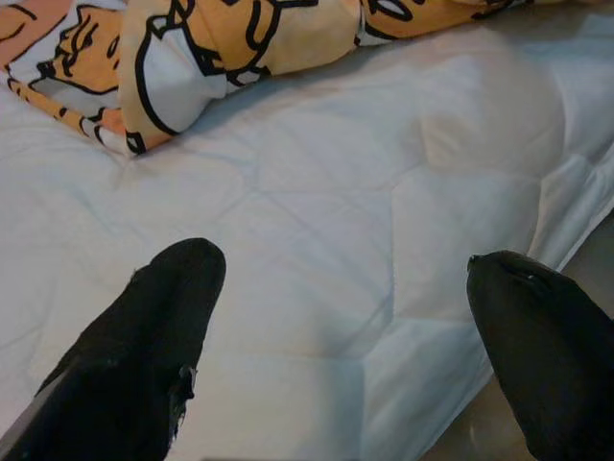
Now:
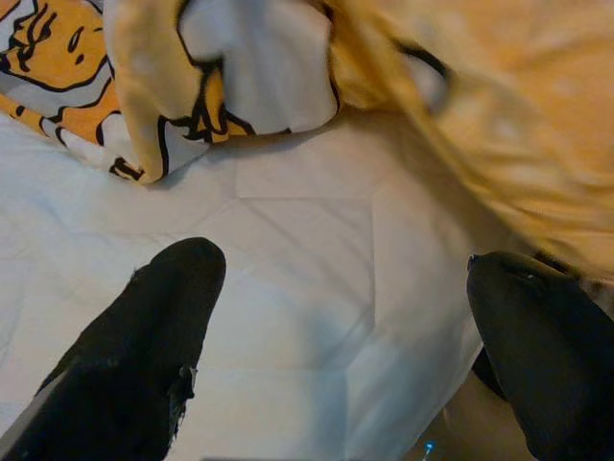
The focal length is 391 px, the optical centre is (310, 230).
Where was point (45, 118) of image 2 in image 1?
[85, 118]
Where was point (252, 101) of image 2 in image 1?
moved
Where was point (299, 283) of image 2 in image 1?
[318, 273]
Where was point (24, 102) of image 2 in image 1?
[67, 104]
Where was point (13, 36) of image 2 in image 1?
[59, 46]
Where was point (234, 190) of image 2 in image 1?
[257, 183]
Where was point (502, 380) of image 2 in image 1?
on the gripper
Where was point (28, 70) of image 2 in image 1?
[71, 75]
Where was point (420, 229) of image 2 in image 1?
[441, 221]
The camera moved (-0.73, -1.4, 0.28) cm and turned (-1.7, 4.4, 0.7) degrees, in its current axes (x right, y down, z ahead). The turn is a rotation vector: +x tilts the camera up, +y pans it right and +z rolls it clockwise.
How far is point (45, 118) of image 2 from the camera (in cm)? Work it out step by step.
Match in image 1: (85, 118)
Lens distortion: small
Without the rotation = (85, 118) rotated by (1.7, -4.4, -0.7) degrees = (39, 103)
Shift in y = 103 − 118 = -15 px
Pixels from centre = 103 − 230 = -127 px
Depth = (focal length × move down − pixels from centre × move ahead) / shift = (391 × (-1.4) − (-127) × 0.28) / (-15) = (-547.4 − (-35.56)) / (-15) = -511.84 / (-15) = 34.1 cm
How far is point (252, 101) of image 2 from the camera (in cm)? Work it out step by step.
Match in image 1: it moved, so can't triangulate
Depth ≈ 25.8 cm
